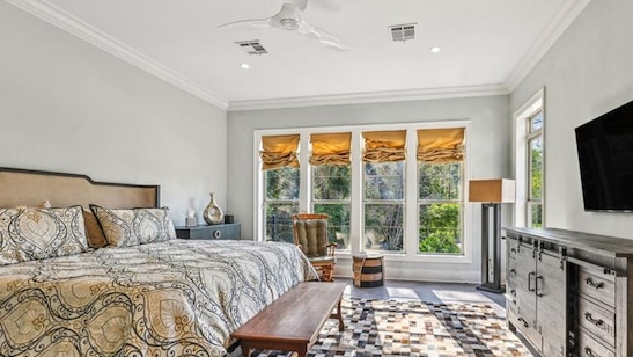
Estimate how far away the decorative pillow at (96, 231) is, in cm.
297.1
